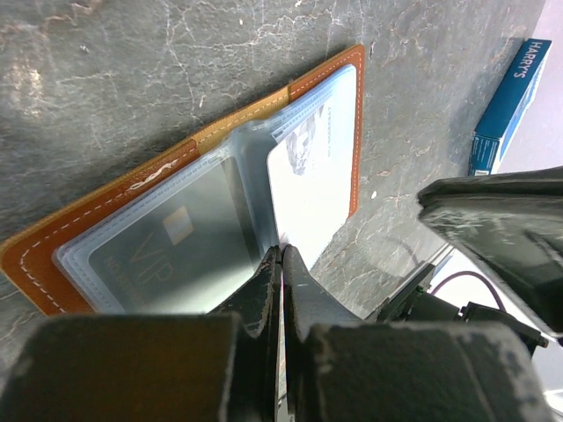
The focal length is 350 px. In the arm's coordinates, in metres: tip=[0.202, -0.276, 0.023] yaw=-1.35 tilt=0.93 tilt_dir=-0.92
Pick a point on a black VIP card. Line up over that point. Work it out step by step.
Black VIP card: at (188, 252)
Going straight down, the gripper lands at: (254, 243)
Gap right in the image ≈ -0.039 m
Gap up in the image ≈ 0.021 m (measured parallel to the ground, though from here the point appears below the landing spot)
Image right, in the arm's axes = (cos(yaw), sin(yaw)) = (cos(-1.35), sin(-1.35)) = (0.219, -0.976)
Image up, in the arm's axes = (-sin(yaw), cos(yaw)) = (0.976, 0.219)
Move = gap right × image right + gap up × image up = -0.039 × (0.219, -0.976) + 0.021 × (0.976, 0.219) = (0.012, 0.043) m
New position = tip + move = (0.202, -0.276) + (0.012, 0.043) = (0.214, -0.233) m
Length of the move = √(0.012² + 0.043²) = 0.045 m
Lined up to begin with (within 0.02 m)? 0.045 ≥ 0.02, so no
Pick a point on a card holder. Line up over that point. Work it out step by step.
Card holder: at (26, 252)
Going straight down, the gripper lands at: (254, 243)
Gap right in the image ≈ -0.079 m
Gap up in the image ≈ 0.043 m (measured parallel to the ground, though from here the point appears below the landing spot)
Image right, in the arm's axes = (cos(yaw), sin(yaw)) = (cos(-1.35), sin(-1.35)) = (0.219, -0.976)
Image up, in the arm's axes = (-sin(yaw), cos(yaw)) = (0.976, 0.219)
Move = gap right × image right + gap up × image up = -0.079 × (0.219, -0.976) + 0.043 × (0.976, 0.219) = (0.025, 0.087) m
New position = tip + move = (0.202, -0.276) + (0.025, 0.087) = (0.227, -0.189) m
Length of the move = √(0.025² + 0.087²) = 0.091 m
Lined up to begin with (within 0.02 m)? 0.091 ≥ 0.02, so no
